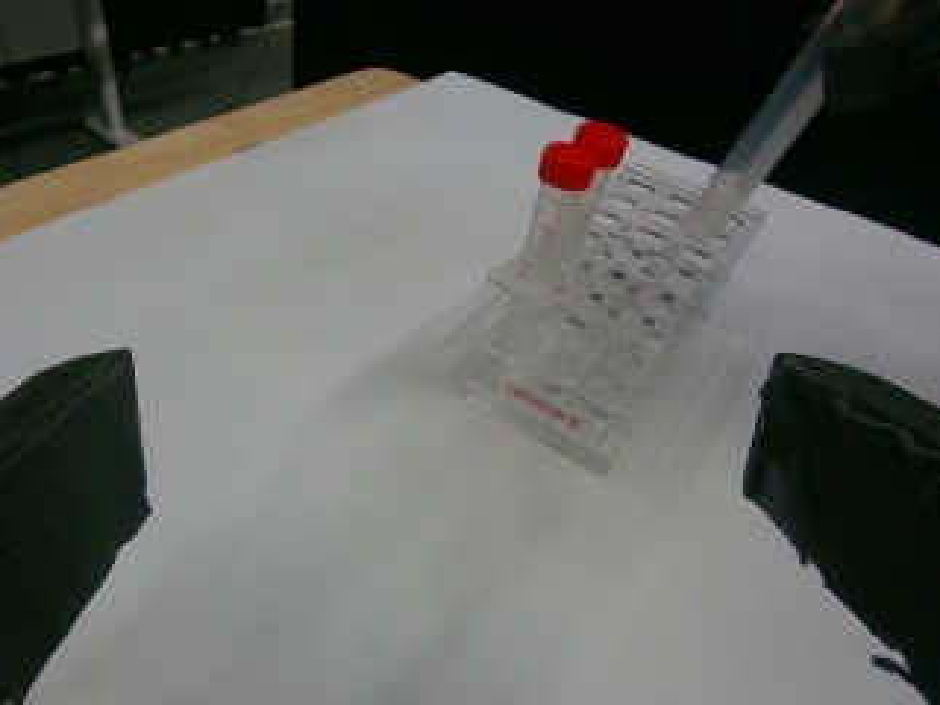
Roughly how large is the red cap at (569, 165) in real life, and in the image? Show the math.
Actual size ≈ 2.0 cm
Endpoints: (544, 159), (595, 173)
Size in the image = √((595 − 544)² + (173 − 159)²) = 53 px
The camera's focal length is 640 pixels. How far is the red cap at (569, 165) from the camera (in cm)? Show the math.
Distance from the camera = focal length × actual size / size in the image = 640 × 2.0 / 53 = 24.2 cm
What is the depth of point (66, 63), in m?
2.004
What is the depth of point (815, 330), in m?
0.382
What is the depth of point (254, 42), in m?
2.474
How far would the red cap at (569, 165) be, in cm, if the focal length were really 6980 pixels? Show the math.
Distance from the camera = focal length × actual size / size in the image = 6980 × 2.0 / 53 = 263.4 cm
